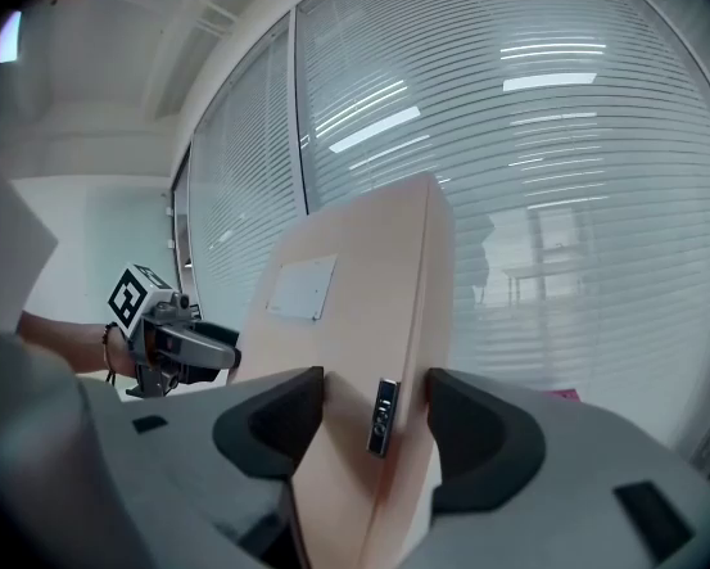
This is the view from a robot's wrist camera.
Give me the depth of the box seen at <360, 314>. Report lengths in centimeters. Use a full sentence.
The camera is separated from the box seen at <360, 314> by 10.9 centimeters.
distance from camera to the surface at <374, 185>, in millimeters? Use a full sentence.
In this image, the depth of the surface at <374, 185> is roughly 353 millimeters.
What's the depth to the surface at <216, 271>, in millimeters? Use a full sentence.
The camera sees the surface at <216, 271> at a depth of 840 millimeters.
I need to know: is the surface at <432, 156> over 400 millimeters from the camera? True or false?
False
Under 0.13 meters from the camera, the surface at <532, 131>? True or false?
False
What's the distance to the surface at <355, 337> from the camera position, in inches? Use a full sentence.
Measured from the camera, the surface at <355, 337> is 4.2 inches away.
